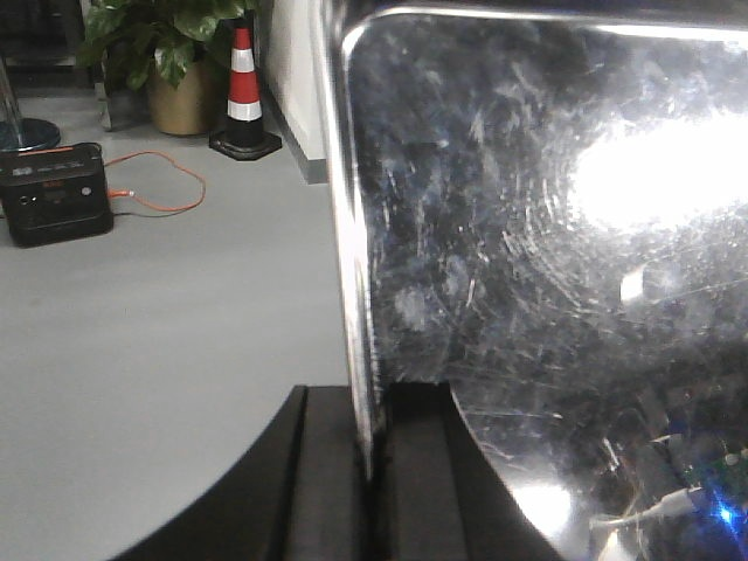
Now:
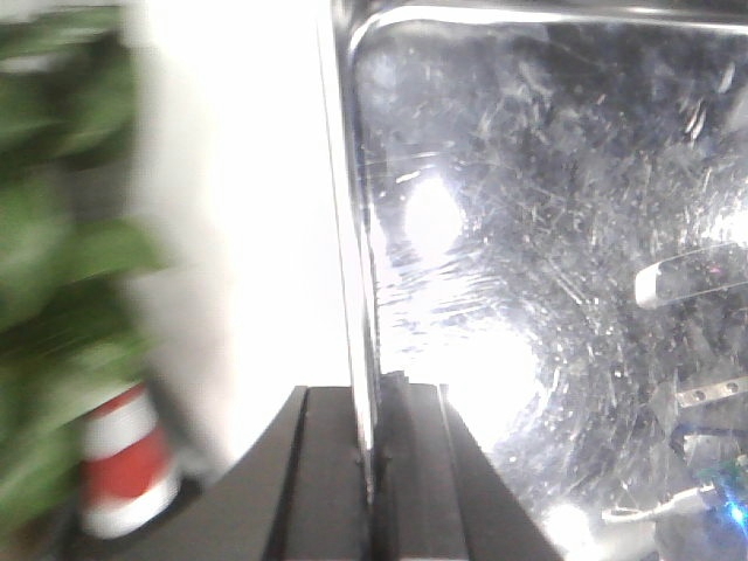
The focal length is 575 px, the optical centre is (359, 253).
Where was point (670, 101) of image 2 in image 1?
[659, 100]
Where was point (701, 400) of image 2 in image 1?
[692, 397]
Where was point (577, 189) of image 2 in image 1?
[570, 188]
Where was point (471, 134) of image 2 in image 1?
[465, 134]
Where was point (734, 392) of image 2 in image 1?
[723, 388]
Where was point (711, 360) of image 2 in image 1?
[701, 357]
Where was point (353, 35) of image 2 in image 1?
[346, 36]
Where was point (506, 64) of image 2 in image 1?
[498, 65]
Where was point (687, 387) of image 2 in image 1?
[679, 384]
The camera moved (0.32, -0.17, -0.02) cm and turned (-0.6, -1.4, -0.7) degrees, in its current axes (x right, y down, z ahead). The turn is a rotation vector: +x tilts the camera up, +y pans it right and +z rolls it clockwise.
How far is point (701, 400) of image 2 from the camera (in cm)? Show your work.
Match in image 1: (692, 397)
Lens distortion: small
With the camera's turn undone = (692, 397) rotated by (0.6, 1.4, 0.7) degrees = (708, 397)
Disparity in x = 708 - 701 = 7 px, too small to triangulate
Estimated depth: about 23.5 cm
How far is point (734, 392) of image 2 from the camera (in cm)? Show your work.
Match in image 1: (723, 388)
Lens distortion: small
With the camera's turn undone = (723, 388) rotated by (0.6, 1.4, 0.7) degrees = (740, 388)
Disparity in x = 740 - 734 = 6 px, too small to triangulate
Estimated depth: about 23.8 cm
